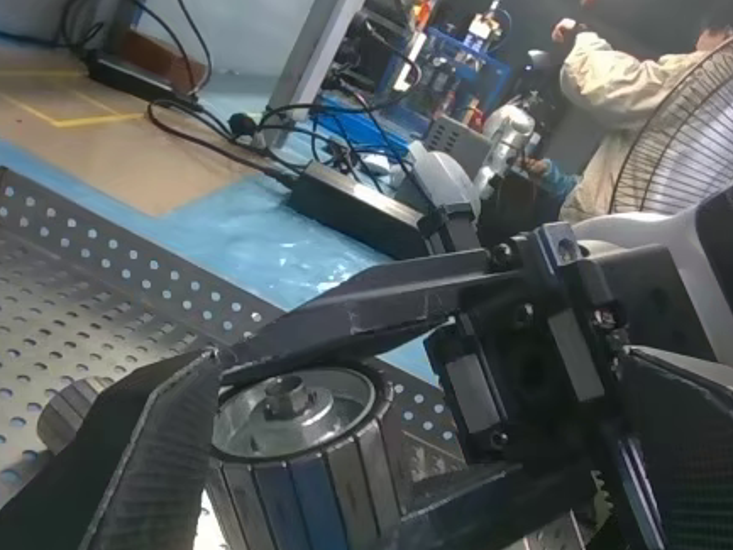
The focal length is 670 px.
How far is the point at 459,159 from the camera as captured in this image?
4.105ft

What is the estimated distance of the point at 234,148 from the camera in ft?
2.912

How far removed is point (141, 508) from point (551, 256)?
0.321ft

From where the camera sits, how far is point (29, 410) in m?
0.280

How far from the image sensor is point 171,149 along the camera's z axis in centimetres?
73.3

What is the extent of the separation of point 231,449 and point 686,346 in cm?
10.6

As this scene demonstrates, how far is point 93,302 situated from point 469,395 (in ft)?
0.955

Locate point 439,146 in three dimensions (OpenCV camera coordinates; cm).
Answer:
(13.2, -23.5, 123.9)

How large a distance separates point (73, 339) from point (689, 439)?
1.058 ft

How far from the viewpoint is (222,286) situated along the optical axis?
409 millimetres

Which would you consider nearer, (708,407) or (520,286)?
(708,407)

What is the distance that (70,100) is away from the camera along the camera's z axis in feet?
2.368

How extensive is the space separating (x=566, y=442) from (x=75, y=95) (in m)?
0.745

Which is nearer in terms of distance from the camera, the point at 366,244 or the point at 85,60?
the point at 366,244

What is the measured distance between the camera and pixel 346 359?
0.127m

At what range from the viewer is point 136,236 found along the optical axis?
0.407m

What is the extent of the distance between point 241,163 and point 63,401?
61.2 centimetres

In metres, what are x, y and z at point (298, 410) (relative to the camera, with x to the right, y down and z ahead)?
(-0.012, 0.023, 0.113)

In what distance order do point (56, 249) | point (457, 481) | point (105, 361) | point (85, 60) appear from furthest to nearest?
point (85, 60), point (56, 249), point (105, 361), point (457, 481)

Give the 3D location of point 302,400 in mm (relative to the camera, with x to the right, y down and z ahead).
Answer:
(-11, 22, 115)

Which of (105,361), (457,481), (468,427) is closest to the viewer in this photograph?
(457,481)

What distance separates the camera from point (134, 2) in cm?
97.4

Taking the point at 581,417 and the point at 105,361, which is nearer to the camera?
the point at 581,417
